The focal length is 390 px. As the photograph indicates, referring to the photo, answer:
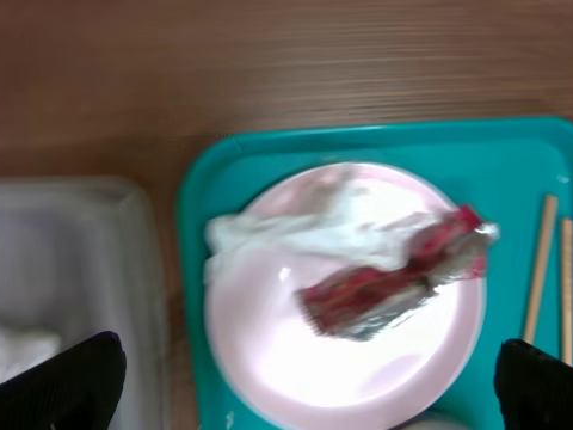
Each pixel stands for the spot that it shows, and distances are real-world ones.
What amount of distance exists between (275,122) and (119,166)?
105 mm

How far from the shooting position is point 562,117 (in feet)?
0.925

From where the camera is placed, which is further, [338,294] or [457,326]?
[457,326]

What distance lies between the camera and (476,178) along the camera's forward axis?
277 millimetres

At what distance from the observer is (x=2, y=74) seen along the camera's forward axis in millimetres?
248

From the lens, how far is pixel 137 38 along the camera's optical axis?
0.253 m

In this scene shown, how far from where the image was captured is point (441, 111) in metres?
0.274

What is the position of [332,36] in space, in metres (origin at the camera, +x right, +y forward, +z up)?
(0.032, 0.263, 0.122)

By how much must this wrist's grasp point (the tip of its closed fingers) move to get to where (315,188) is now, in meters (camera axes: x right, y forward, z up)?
(0.014, 0.157, 0.051)

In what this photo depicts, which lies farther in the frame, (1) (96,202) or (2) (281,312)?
(2) (281,312)

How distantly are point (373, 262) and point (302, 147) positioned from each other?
0.293 ft

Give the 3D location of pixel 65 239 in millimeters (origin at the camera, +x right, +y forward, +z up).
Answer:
(-137, 250, -15)

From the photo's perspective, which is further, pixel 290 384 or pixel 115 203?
pixel 290 384

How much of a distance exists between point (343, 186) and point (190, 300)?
12.5 cm

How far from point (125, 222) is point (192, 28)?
13.2 centimetres

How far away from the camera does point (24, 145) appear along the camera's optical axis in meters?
0.252

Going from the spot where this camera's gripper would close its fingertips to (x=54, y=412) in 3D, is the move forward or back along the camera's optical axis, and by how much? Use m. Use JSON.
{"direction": "back", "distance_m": 0.022}

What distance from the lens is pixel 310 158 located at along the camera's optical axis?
266 millimetres

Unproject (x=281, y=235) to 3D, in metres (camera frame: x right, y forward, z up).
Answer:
(-0.003, 0.245, -0.013)

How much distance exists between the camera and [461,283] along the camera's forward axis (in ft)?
0.908

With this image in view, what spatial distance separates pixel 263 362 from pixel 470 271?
15.5 cm

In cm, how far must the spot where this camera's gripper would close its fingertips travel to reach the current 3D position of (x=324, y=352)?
19.3

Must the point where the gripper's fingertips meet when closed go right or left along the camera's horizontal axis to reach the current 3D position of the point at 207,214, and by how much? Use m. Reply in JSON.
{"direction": "left", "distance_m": 0.058}

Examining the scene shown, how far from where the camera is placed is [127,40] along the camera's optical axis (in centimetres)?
25.3

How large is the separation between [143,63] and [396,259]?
0.676 feet
